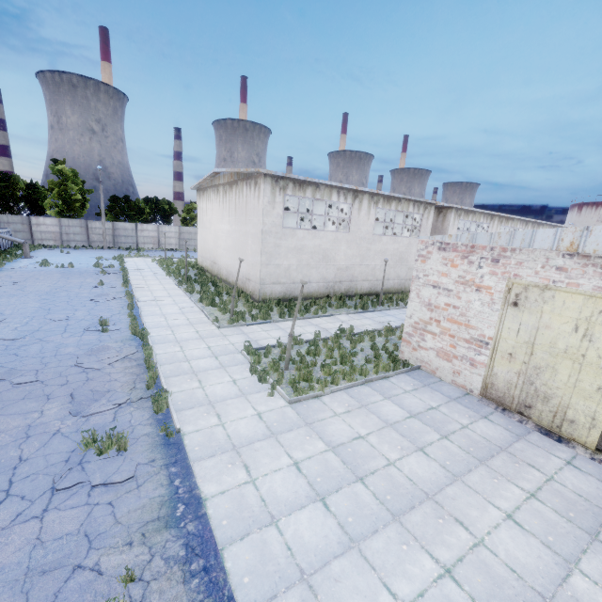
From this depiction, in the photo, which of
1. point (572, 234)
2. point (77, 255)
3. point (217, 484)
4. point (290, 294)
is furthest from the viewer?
point (77, 255)

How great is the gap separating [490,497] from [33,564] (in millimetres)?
8013

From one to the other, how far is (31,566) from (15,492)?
1732 millimetres

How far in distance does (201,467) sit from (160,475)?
2.60 feet

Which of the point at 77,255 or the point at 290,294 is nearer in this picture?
the point at 290,294

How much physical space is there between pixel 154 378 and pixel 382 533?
746 cm

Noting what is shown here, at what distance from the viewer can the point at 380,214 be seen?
31500mm

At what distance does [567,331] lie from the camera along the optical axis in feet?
26.2

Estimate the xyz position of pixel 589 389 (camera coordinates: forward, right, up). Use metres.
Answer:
(7.70, 7.38, -2.27)

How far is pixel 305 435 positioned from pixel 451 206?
26.9 meters

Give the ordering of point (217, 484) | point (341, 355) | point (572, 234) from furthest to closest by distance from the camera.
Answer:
point (341, 355) → point (572, 234) → point (217, 484)

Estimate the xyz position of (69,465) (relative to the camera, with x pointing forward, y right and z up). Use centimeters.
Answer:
(609, -469, -332)

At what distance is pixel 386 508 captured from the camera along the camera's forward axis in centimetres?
575

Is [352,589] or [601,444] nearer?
[352,589]

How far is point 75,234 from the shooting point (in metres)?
40.0

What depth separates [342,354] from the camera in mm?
12297

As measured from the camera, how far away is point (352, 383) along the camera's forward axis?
10.1 metres

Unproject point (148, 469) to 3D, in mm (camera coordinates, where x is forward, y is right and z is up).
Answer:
(6184, -3140, -3469)

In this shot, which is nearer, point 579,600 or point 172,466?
point 579,600

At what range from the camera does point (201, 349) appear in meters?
12.1

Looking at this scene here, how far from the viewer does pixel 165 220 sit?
4891 centimetres

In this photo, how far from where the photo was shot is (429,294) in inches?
451

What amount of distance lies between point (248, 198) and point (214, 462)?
17.0m
